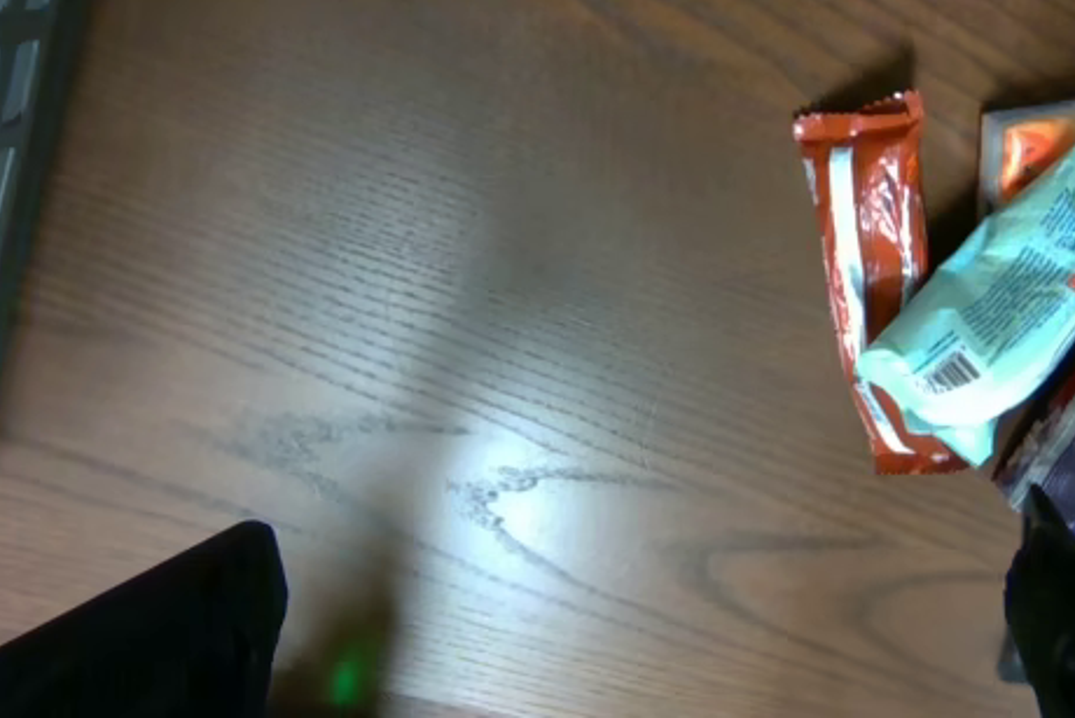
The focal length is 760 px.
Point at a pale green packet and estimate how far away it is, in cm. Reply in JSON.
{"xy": [961, 356], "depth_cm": 29.0}
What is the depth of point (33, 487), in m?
0.341
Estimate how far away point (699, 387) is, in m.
0.352
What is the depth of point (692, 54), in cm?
30.0
